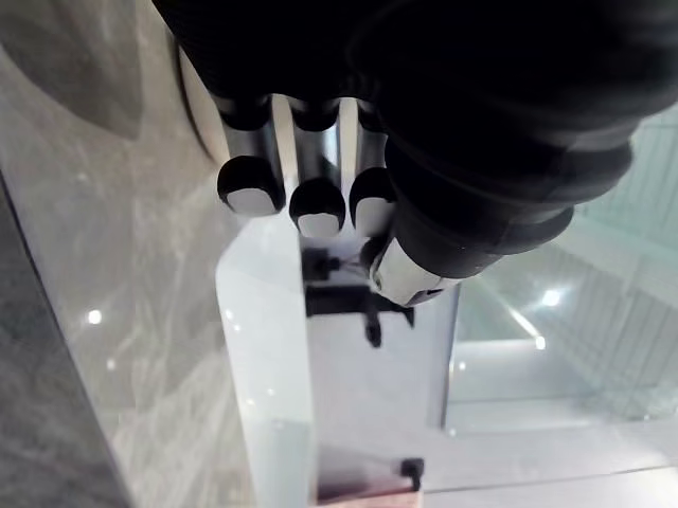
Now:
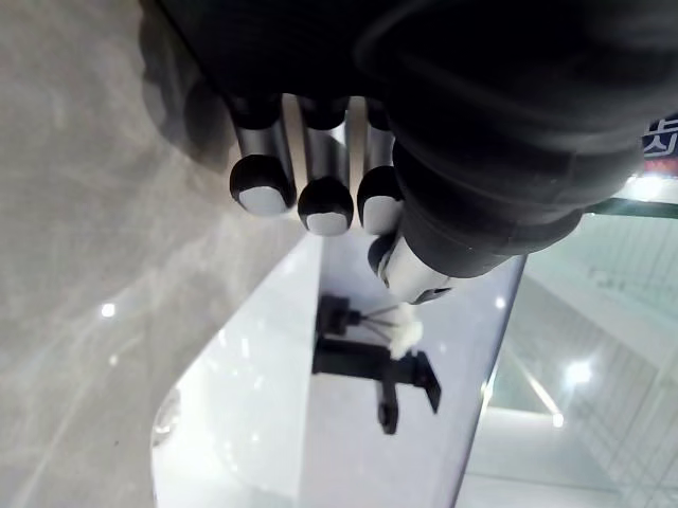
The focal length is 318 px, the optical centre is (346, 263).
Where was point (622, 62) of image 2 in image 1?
on the gripper
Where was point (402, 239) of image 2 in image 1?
on the gripper
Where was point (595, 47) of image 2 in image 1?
on the gripper
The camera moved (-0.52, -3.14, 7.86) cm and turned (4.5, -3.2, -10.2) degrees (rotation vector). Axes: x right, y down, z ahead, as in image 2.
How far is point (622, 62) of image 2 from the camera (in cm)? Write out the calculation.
Match in image 1: it moves with the camera, so can't triangulate
Estimated depth ≈ 3.8 cm
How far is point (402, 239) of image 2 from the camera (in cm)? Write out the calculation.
Match in image 1: it moves with the camera, so can't triangulate
Estimated depth ≈ 9.3 cm
